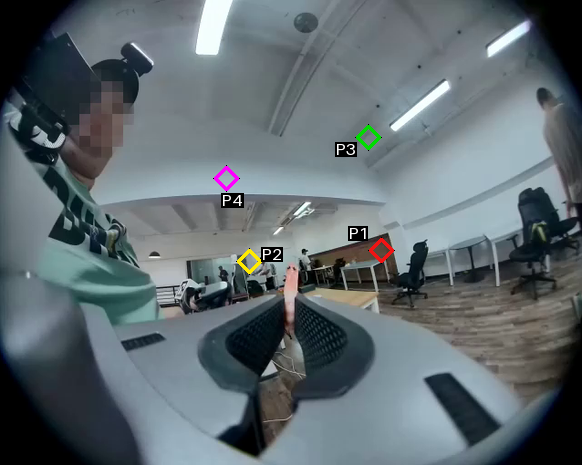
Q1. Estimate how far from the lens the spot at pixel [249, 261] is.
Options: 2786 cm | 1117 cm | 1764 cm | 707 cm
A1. 707 cm

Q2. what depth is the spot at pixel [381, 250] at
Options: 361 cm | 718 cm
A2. 361 cm

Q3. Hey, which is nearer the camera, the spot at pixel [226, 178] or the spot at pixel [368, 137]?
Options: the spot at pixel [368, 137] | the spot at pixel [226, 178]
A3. the spot at pixel [226, 178]

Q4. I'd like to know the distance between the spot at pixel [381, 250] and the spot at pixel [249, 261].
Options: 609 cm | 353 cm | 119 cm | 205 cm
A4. 609 cm

